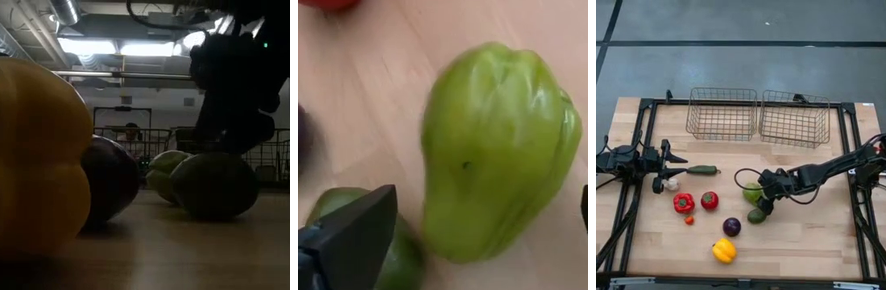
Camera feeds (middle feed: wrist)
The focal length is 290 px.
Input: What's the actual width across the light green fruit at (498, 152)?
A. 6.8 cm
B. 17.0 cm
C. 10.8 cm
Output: A. 6.8 cm
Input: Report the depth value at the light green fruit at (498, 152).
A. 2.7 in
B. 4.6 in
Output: B. 4.6 in
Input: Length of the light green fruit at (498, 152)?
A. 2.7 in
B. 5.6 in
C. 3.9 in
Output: C. 3.9 in
